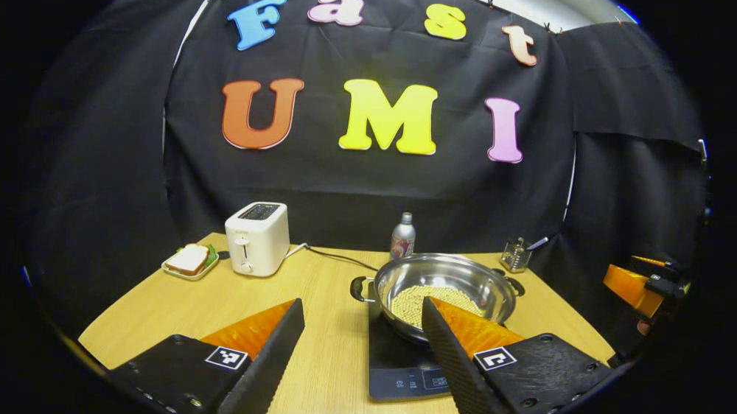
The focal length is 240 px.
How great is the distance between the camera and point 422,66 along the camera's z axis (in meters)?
0.72

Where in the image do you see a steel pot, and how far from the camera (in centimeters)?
[449,275], 45.1 centimeters

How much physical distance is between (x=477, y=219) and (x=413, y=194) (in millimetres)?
278

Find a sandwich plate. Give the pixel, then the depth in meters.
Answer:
[189,261], 0.461 meters

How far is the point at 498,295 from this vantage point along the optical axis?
0.36 meters

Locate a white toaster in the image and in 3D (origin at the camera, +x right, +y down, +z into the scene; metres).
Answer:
(257, 238), at (-0.251, 0.082, 0.489)

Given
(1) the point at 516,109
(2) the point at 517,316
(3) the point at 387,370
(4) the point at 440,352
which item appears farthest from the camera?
(1) the point at 516,109

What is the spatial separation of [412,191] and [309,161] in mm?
375

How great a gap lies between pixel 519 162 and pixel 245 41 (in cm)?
123.6

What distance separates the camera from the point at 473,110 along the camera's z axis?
2.454ft

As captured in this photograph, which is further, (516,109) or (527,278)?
(516,109)

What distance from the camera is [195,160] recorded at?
0.71 m

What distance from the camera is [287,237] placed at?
0.66 metres

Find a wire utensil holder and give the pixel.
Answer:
[513, 253]

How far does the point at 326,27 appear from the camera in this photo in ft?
2.12

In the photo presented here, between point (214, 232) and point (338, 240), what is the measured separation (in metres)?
0.50

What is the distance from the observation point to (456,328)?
0.10 meters

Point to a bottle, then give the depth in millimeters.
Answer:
(402, 236), 564 millimeters

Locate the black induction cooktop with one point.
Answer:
(401, 367)

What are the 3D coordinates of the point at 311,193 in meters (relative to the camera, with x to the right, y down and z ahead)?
(-0.196, -0.053, 0.792)

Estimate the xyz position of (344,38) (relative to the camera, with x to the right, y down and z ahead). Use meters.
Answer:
(-0.092, -0.717, 0.669)

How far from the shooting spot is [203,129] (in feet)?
2.25

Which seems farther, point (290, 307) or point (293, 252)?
point (293, 252)
